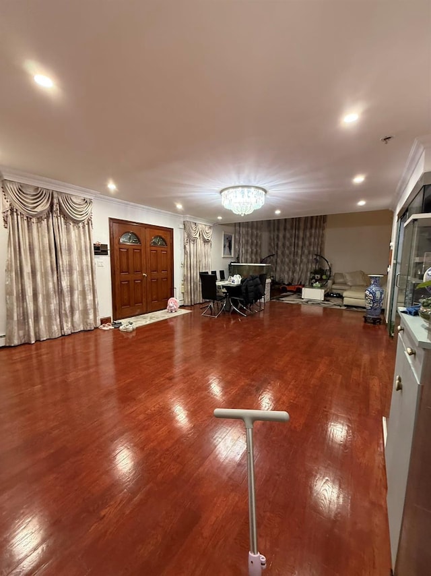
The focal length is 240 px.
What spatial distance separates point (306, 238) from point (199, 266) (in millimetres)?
5119

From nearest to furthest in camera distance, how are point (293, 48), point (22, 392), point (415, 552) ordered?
point (415, 552), point (293, 48), point (22, 392)

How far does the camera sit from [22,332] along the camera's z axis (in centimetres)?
365

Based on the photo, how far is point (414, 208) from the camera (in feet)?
9.30

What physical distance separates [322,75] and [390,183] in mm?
2919

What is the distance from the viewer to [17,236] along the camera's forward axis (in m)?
3.49

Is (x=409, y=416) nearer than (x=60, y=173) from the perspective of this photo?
Yes

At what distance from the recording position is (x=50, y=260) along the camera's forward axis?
3855 mm

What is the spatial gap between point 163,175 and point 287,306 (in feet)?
15.8

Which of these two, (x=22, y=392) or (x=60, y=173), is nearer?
(x=22, y=392)

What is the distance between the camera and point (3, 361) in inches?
123

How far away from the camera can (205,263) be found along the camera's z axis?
731 centimetres

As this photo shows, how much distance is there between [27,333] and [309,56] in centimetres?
458

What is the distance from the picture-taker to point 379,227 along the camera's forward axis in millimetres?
8453

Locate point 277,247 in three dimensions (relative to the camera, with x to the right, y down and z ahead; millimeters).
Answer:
(2696, -1763, 10438)

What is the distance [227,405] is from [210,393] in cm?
26

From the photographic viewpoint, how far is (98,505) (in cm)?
133

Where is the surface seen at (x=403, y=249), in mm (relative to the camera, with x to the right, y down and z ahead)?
(2761, -570, 3551)

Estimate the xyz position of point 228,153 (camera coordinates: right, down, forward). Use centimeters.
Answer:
(15, -148, 266)

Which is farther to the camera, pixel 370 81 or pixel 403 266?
pixel 403 266

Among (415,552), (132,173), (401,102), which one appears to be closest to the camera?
(415,552)

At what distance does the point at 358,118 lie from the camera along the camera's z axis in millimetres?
1970

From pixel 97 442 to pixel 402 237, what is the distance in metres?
4.68
